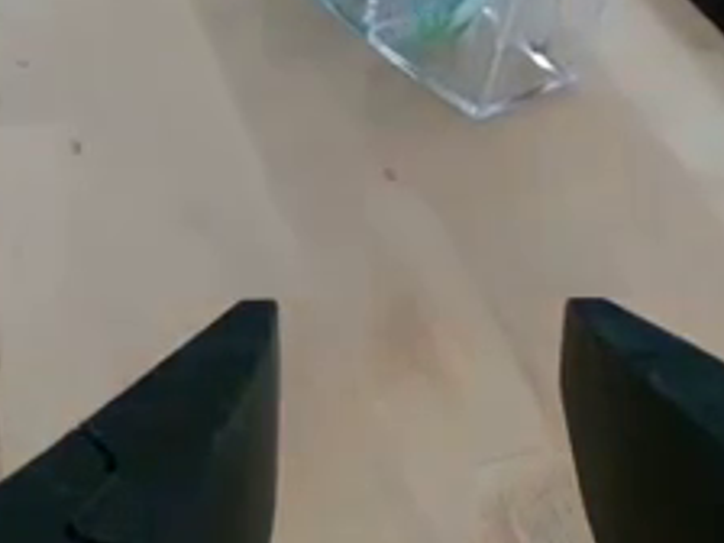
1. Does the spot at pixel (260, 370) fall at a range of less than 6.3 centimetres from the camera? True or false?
false
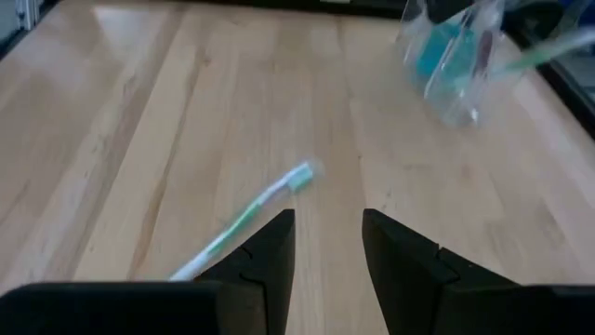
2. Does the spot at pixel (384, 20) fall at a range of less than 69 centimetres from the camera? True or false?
true
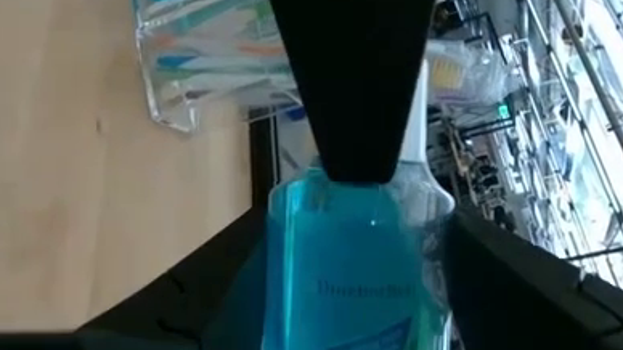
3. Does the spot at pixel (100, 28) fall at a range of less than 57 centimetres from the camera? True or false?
true
